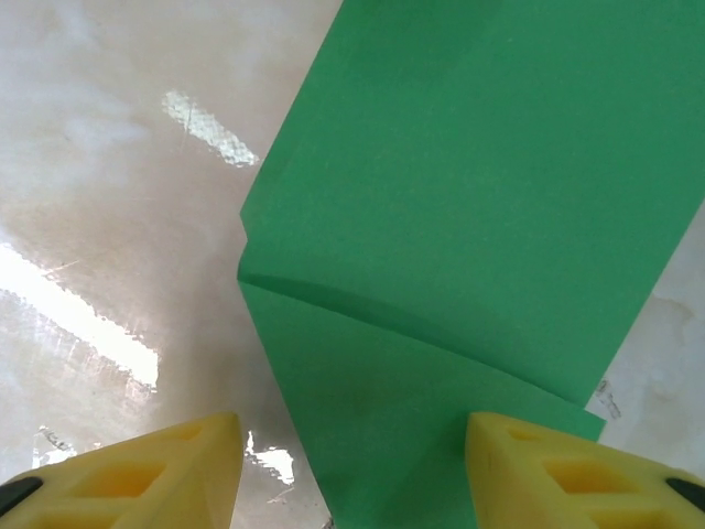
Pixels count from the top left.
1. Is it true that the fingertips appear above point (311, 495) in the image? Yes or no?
Yes.
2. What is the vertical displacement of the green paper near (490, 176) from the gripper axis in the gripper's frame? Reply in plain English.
To bring the jaws onto the green paper near (490, 176) vertically in the wrist view, the gripper should travel 4.9 centimeters up.
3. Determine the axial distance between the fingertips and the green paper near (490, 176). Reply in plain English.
To be level with the green paper near (490, 176), the gripper must still advance 2.9 centimeters.
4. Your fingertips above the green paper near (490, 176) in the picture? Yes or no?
No.
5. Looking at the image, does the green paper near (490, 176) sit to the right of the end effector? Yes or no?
Yes
